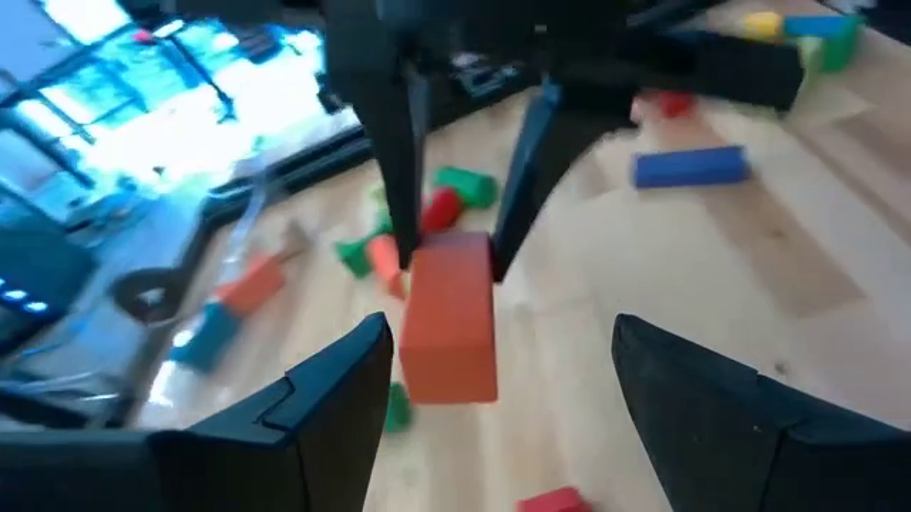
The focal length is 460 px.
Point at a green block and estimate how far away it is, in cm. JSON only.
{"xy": [400, 425], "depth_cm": 29.9}
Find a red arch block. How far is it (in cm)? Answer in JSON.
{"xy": [447, 354], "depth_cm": 13.7}
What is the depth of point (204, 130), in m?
3.837
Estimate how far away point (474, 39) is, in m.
0.133
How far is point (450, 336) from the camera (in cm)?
13.7
